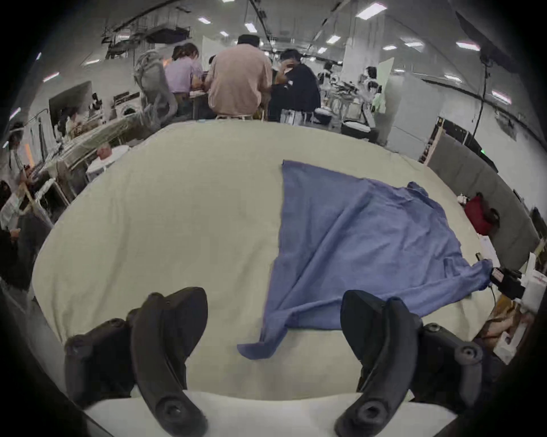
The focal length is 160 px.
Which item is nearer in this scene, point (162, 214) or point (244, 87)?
point (162, 214)

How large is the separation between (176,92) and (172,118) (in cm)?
25.6

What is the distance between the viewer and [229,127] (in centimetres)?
74.2

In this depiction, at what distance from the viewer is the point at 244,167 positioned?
430mm

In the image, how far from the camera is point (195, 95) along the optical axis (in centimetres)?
105.8

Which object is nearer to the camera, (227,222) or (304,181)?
(227,222)

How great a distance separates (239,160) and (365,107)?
10.160 ft

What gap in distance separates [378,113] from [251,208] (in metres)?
3.98

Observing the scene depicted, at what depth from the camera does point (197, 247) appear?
9.27 inches

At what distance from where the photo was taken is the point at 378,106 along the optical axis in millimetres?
2228

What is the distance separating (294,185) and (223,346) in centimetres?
34.8

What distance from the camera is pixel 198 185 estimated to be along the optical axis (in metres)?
0.35

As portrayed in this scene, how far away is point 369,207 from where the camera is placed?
360 mm

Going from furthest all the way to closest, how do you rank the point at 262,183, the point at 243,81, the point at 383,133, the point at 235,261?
the point at 383,133, the point at 243,81, the point at 262,183, the point at 235,261

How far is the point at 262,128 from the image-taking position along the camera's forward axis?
74.1 cm

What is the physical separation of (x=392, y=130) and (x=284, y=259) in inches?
138.77

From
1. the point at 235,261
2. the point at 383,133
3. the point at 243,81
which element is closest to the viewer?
the point at 235,261

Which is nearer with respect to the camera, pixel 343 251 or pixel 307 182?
pixel 343 251

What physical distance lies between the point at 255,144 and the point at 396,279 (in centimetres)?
58.6

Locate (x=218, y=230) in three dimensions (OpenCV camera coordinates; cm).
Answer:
(-9.4, 1.9, 26.5)

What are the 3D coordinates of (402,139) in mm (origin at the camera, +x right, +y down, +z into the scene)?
(2558, -1598, 2305)

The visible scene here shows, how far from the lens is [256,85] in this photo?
0.97 meters

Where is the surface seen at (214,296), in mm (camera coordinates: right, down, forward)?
(-77, 100, 187)
